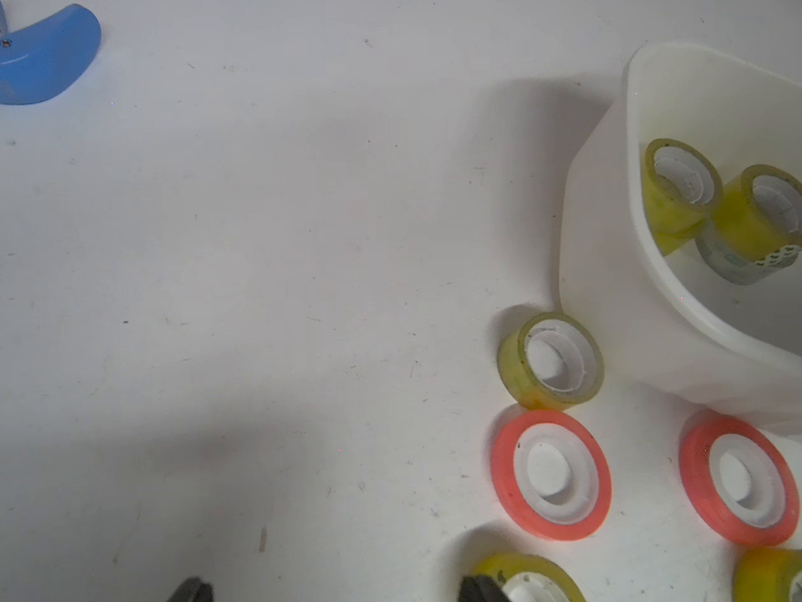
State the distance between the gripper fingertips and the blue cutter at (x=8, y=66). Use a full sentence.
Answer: The straight-line distance between the gripper tips and the blue cutter at (x=8, y=66) is 0.248 m.
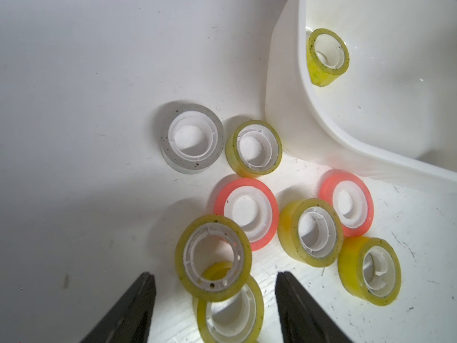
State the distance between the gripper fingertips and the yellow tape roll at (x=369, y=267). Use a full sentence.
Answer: The straight-line distance between the gripper tips and the yellow tape roll at (x=369, y=267) is 0.166 m.
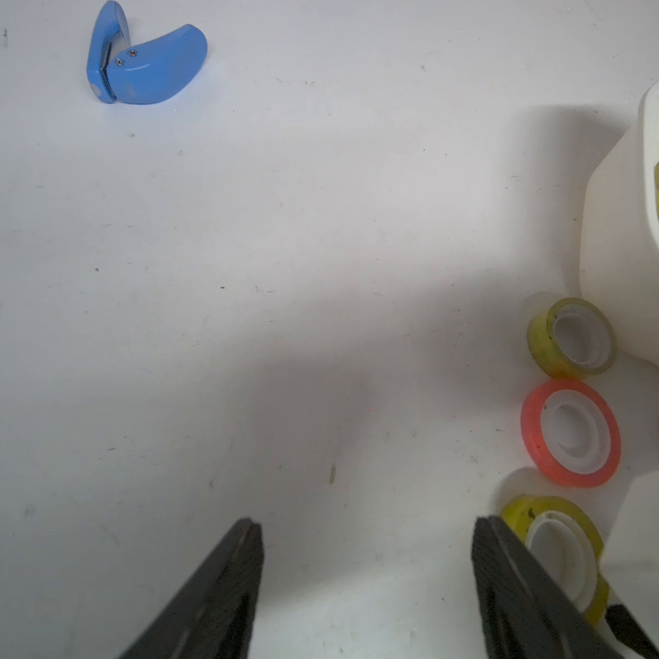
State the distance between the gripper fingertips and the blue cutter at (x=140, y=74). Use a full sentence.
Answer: The straight-line distance between the gripper tips and the blue cutter at (x=140, y=74) is 0.245 m.
